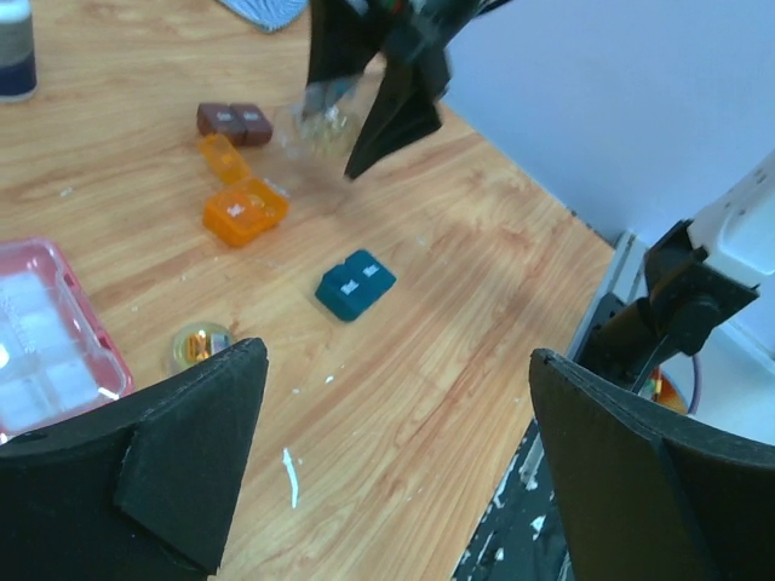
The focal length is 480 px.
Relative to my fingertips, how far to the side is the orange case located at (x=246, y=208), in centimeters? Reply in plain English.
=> The TCP must translate sideways to align with the orange case located at (x=246, y=208), by 11.4 cm left.
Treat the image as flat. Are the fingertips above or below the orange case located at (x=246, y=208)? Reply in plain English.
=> In the image, the fingertips are below the orange case located at (x=246, y=208).
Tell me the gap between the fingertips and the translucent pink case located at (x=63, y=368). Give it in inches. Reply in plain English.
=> Distance from the claw tips to the translucent pink case located at (x=63, y=368) is estimated at 7.8 in.
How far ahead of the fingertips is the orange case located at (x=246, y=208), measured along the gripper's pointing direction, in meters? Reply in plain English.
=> In the pointing direction, the distance still to close between the jaws and the orange case located at (x=246, y=208) is 0.190 m.
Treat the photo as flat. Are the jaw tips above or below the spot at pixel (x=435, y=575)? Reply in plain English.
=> In the photo, the jaw tips are above the spot at pixel (x=435, y=575).
